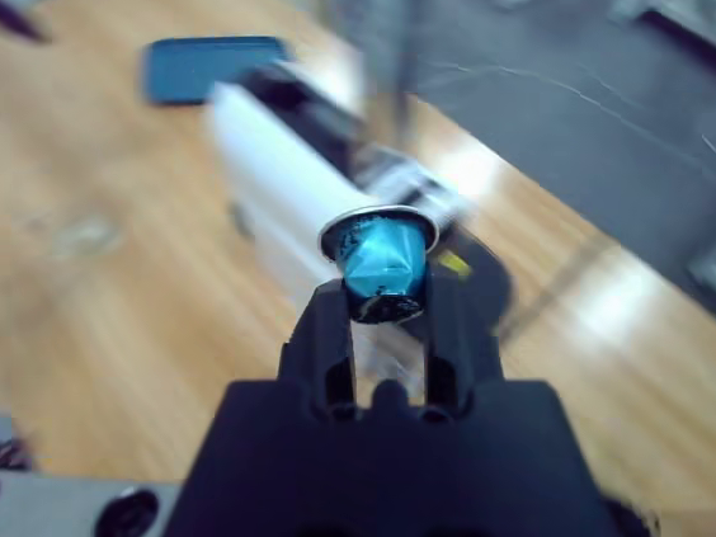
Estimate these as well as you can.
Find the distance between the coffee machine at pixel <290, 175> and the point at <179, 163>. (Unit: inches) Answer: 13.6 inches
Tell me the distance from the viewpoint to the point at <179, 163>. (Unit: inches) Answer: 21.6 inches
Camera-to-point at <689, 287> range in inches? Answer: 55.9 inches
Looking at this photo, what's the depth of the point at <112, 59> in inches? Answer: 26.0 inches
Can you tell me which is farther away, the point at <106, 154> or the coffee machine at pixel <290, 175>? Answer: The point at <106, 154>
I'd like the distance from the camera to the point at <263, 230>. (Unit: inches) Answer: 13.7 inches
Distance of the point at <564, 53> from camera < 200 inches? Answer: Yes
